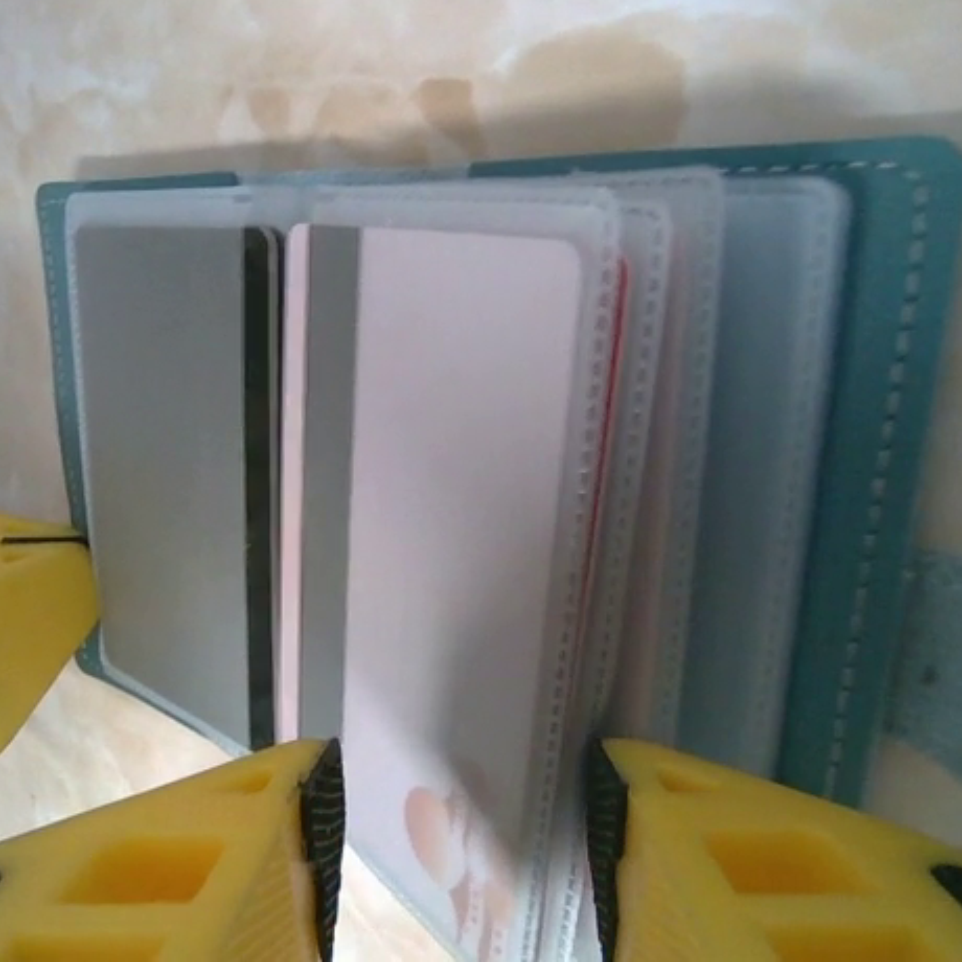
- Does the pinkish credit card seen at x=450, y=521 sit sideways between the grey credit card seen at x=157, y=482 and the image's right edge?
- Yes
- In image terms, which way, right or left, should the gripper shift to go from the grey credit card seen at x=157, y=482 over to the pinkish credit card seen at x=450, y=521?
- Right
